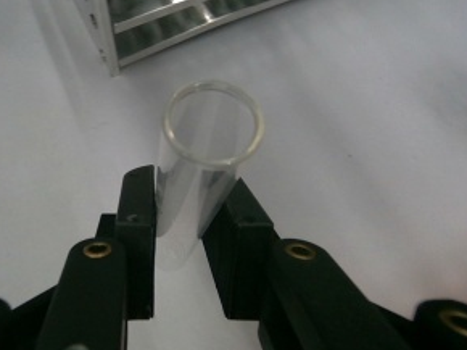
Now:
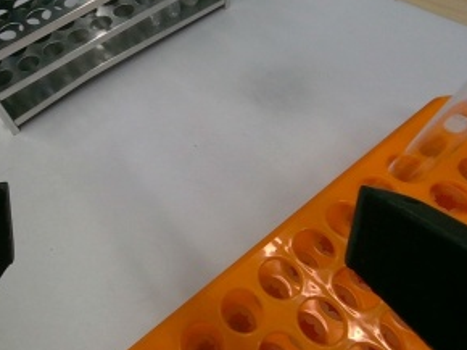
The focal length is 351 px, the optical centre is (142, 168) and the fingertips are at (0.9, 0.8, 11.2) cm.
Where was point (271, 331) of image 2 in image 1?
out of view
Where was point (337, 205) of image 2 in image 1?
out of view
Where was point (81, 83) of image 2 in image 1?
[214, 26]
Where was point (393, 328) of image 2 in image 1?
out of view
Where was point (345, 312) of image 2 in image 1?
out of view
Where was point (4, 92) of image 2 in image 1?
[123, 23]
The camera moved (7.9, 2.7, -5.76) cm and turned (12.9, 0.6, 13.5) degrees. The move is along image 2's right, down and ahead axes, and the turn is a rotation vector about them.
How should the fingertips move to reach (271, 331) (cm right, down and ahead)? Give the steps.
Same point in image 1: out of view, so can't triangulate
Depth by eye ≈ 14.5 cm
Right of the camera = (x − centre x) × depth / focal length = (271 − 142) × 14.5 / 351 = 5.3 cm
Down from the camera = (y − centre y) × depth / focal length = (331 − 168) × 14.5 / 351 = 6.7 cm
Offset = (right, down, depth) − fingertips = (5.3, 6.7, 14.5) − (0.9, 0.8, 11.2) = (4.4, 5.9, 3.3) cm
Between the fingers? no
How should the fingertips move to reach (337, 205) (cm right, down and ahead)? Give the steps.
Same point in image 1: out of view, so can't triangulate
Depth by eye ≈ 17.1 cm
Right of the camera = (x − centre x) × depth / focal length = (337 − 142) × 17.1 / 351 = 9.5 cm
Down from the camera = (y − centre y) × depth / focal length = (205 − 168) × 17.1 / 351 = 1.8 cm
Offset = (right, down, depth) − fingertips = (9.5, 1.8, 17.1) − (0.9, 0.8, 11.2) = (8.6, 1.0, 5.9) cm
Between the fingers? no
